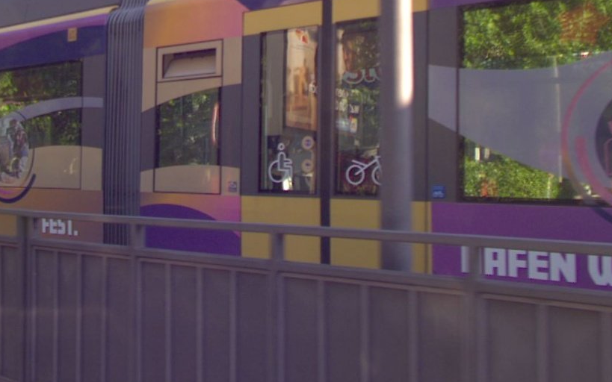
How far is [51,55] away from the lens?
23.4 ft

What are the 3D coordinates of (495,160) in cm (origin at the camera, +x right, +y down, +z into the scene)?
(115, -20, 497)

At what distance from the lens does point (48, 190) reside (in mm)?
7167

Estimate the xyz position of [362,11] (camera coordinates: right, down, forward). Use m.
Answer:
(0.39, -1.24, 5.40)

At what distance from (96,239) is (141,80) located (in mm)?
1553

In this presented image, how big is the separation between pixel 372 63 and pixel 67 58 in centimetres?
328

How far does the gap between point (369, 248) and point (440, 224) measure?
1.71ft

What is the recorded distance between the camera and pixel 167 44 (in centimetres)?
637

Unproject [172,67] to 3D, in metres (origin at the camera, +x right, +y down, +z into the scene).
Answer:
(-1.17, -1.06, 6.43)

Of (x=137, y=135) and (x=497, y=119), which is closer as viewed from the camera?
(x=497, y=119)

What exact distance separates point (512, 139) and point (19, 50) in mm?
5001

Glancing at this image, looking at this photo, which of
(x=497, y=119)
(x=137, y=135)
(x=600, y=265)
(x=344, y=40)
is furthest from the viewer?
(x=344, y=40)

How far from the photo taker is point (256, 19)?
5.89m

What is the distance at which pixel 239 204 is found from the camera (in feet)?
19.6

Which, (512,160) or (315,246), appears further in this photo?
(315,246)

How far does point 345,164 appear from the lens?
18.1 feet

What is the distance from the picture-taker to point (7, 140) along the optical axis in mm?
7477

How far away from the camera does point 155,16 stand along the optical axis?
254 inches

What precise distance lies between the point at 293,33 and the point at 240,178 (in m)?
1.21

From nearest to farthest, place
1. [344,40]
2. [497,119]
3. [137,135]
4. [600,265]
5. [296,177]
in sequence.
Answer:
[600,265]
[497,119]
[296,177]
[137,135]
[344,40]

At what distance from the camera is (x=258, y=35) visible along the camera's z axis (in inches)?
240

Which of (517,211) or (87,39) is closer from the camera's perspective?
(517,211)

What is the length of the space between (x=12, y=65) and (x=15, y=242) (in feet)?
6.02
